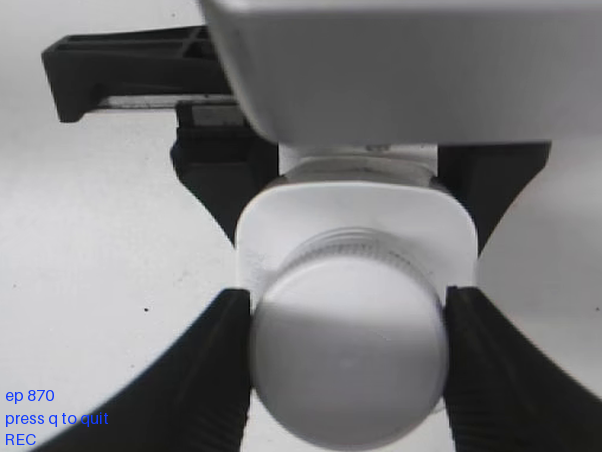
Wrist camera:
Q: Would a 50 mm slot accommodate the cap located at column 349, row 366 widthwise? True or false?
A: true
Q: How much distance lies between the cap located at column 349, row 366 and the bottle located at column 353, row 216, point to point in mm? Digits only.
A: 36
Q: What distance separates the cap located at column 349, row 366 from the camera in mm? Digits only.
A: 103
